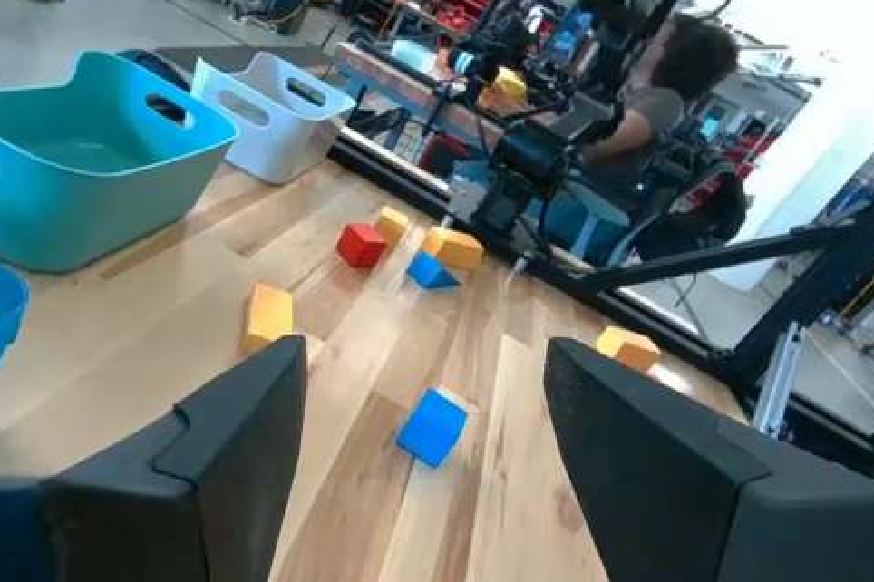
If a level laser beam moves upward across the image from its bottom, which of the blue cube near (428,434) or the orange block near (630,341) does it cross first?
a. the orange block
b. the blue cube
b
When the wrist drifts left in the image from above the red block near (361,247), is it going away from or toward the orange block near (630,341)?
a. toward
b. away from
b
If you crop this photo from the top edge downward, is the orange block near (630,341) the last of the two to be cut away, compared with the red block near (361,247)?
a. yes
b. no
a
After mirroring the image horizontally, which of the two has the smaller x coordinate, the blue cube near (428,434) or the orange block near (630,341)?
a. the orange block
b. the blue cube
a
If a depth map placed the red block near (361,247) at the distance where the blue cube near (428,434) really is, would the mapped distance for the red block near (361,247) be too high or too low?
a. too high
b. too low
b
